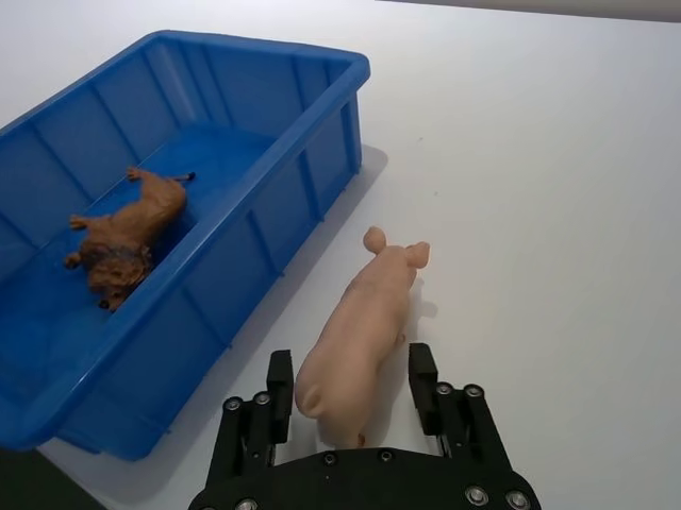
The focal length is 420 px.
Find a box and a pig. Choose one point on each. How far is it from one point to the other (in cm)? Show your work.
Box: pixel (309, 181), depth ≈ 22.9 cm
Pig: pixel (362, 318), depth ≈ 16.2 cm
Gap across the image ≈ 7.0 cm
Depth gap = 22.9 − 16.2 = 6.7 cm
Total distance = √(gap across the image² + depth gap²) = √(7.0² + 6.7²) = 9.7 cm
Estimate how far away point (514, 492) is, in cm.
10.1
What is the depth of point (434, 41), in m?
0.387
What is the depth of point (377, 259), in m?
0.185
